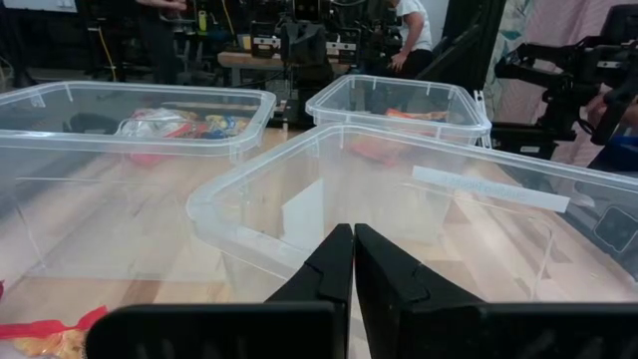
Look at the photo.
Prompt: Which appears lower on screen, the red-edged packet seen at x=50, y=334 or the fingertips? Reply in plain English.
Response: In the 2D image, the red-edged packet seen at x=50, y=334 appears lower than the fingertips.

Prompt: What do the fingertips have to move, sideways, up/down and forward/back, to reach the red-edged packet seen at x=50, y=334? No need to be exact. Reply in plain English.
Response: 213 millimeters to the left, 133 millimeters down and 88 millimeters forward to reach the red-edged packet seen at x=50, y=334.

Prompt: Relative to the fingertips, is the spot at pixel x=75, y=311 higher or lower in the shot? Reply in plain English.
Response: The spot at pixel x=75, y=311 is lower in the shot.

